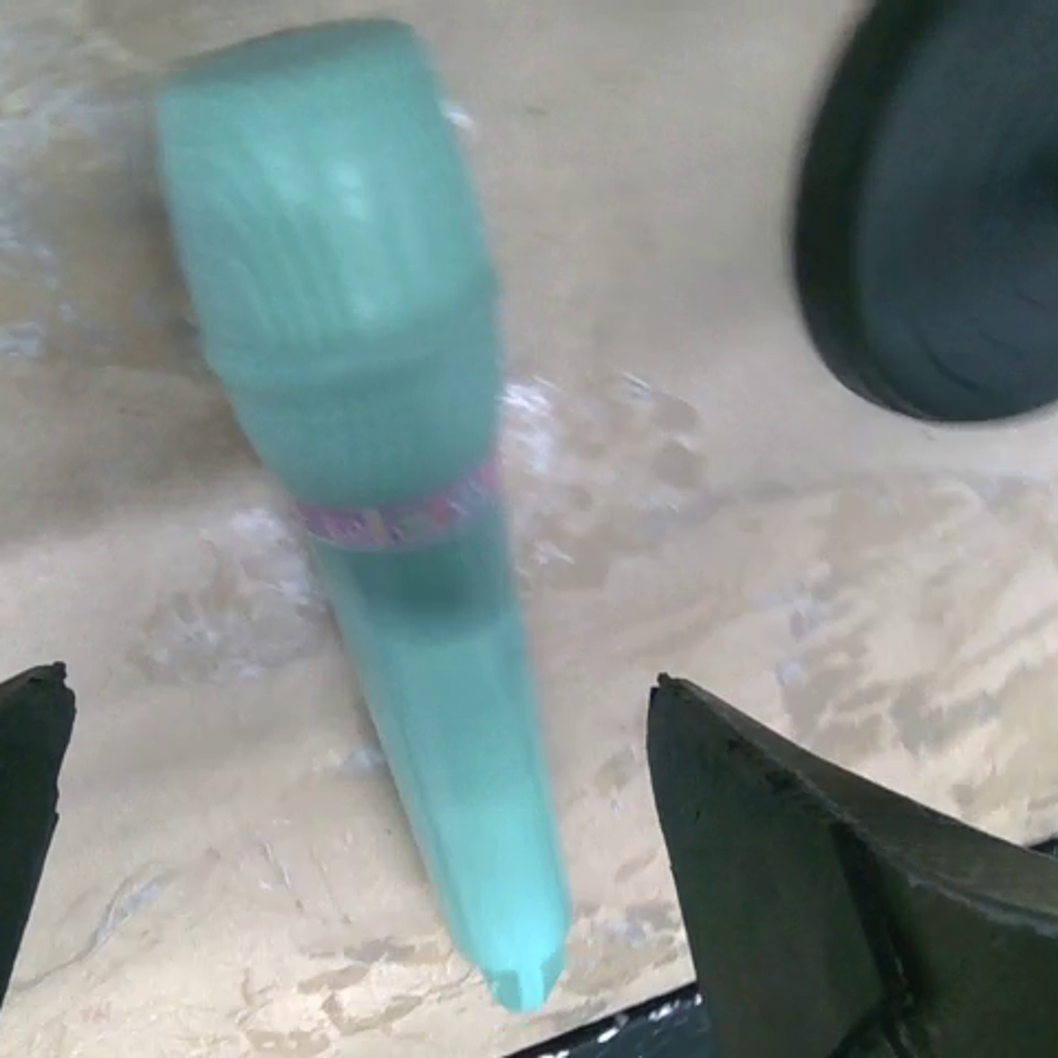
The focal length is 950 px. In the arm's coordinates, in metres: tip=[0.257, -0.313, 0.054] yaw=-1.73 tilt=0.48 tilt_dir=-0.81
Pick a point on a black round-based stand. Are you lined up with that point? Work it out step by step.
Black round-based stand: pixel (1041, 155)
Where the gripper would land: (298, 555)
Offset right in the image ≈ 0.142 m
Offset up in the image ≈ 0.074 m
Image right, in the arm's axes = (cos(yaw), sin(yaw)) = (cos(-1.73), sin(-1.73)) = (-0.159, -0.987)
Image up, in the arm's axes = (-sin(yaw), cos(yaw)) = (0.987, -0.159)
Move = offset right * image right + offset up * image up = 0.142 * (-0.159, -0.987) + 0.074 * (0.987, -0.159) = (0.050, -0.152) m
Target = tip + move = (0.257, -0.313) + (0.050, -0.152) = (0.307, -0.465) m
Distance to move = sqrt(0.050^2 + (-0.152)^2) = 0.160 m
Lined up (within 0.02 m)? 0.160 >= 0.02, so no
